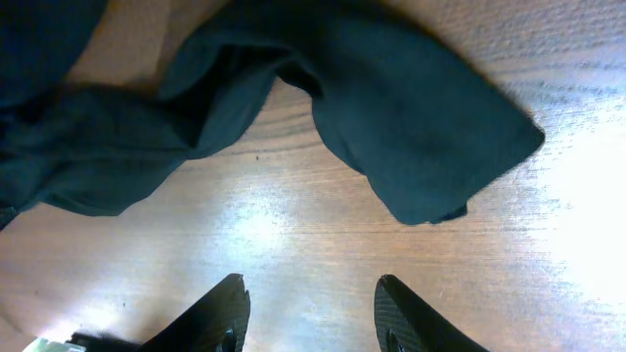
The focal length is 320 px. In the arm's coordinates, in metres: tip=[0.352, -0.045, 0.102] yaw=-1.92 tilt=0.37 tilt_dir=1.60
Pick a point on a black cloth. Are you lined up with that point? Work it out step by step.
Black cloth: pixel (418, 123)
Going straight down, the gripper lands at: (373, 146)
Error right in the image ≈ 0.021 m
Error up in the image ≈ 0.014 m
Image right, in the arm's axes = (cos(yaw), sin(yaw)) = (cos(-1.92), sin(-1.92)) = (-0.342, -0.940)
Image up, in the arm's axes = (-sin(yaw), cos(yaw)) = (0.940, -0.342)
Move = error right × image right + error up × image up = 0.021 × (-0.342, -0.940) + 0.014 × (0.940, -0.342) = (0.006, -0.025) m
Goal = tip + move = (0.352, -0.045) + (0.006, -0.025) = (0.358, -0.070) m
Distance to move = √(0.006² + (-0.025)²) = 0.026 m
Lined up (within 0.02 m)? 0.026 ≥ 0.02, so no
